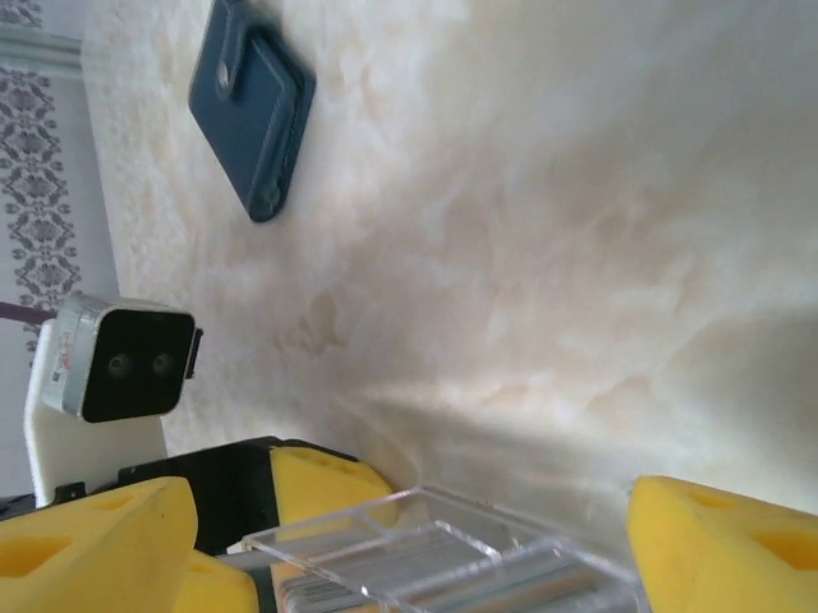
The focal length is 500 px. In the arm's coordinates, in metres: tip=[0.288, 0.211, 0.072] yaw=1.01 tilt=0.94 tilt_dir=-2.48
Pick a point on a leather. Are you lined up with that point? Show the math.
Leather: pixel (251, 88)
Where the gripper would land if it went straight down: (598, 421)
Error right in the image ≈ -0.171 m
Error up in the image ≈ 0.112 m
Image right, in the arm's axes = (cos(yaw), sin(yaw)) = (cos(1.01), sin(1.01)) = (0.532, 0.847)
Image up, in the arm's axes = (-sin(yaw), cos(yaw)) = (-0.847, 0.532)
Move = error right × image right + error up × image up = -0.171 × (0.532, 0.847) + 0.112 × (-0.847, 0.532) = (-0.186, -0.085) m
Target = tip + move = (0.288, 0.211) + (-0.186, -0.085) = (0.102, 0.126) m
Length of the move = √((-0.186)² + (-0.085)²) = 0.205 m
Lined up (within 0.02 m)? 0.205 ≥ 0.02, so no
